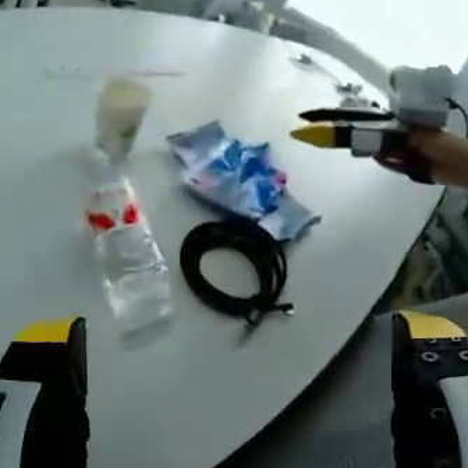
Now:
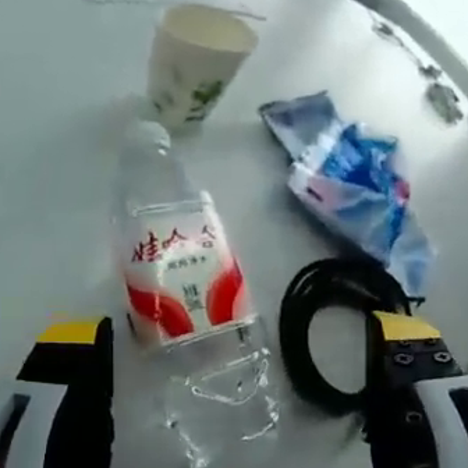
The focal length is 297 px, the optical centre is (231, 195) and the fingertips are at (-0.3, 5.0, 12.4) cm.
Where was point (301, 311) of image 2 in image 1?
[194, 249]
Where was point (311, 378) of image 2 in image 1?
[204, 285]
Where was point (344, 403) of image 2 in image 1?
[232, 303]
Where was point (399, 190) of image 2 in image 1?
[275, 178]
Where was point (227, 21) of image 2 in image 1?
[136, 88]
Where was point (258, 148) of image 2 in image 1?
[167, 163]
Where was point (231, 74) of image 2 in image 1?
[140, 120]
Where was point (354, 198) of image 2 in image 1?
[226, 182]
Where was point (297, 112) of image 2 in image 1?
[194, 137]
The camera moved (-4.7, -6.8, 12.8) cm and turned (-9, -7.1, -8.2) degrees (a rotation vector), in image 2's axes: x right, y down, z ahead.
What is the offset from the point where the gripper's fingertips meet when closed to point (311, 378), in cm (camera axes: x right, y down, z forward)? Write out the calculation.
Same point in image 1: (204, 285)
Lens distortion: too large to triangulate
Depth by eye ≈ 14.4 cm
Right of the camera ≈ 4.7 cm
Down from the camera ≈ 10.6 cm
From the fingertips = (right, down, depth) − fingertips = (4.7, 10.6, 14.4) − (-0.3, 5.0, 12.4) = (5.0, 5.6, 2.0) cm
Would closing now pinch that exact spot? no
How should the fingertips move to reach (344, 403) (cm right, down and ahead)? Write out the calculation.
Same point in image 1: (232, 303)
Lens distortion: too large to triangulate
Depth by eye ≈ 13.9 cm
Right of the camera ≈ 7.0 cm
Down from the camera ≈ 12.8 cm
From the fingertips = (right, down, depth) − fingertips = (7.0, 12.8, 13.9) − (-0.3, 5.0, 12.4) = (7.3, 7.8, 1.5) cm
Would closing now pinch that exact spot? no
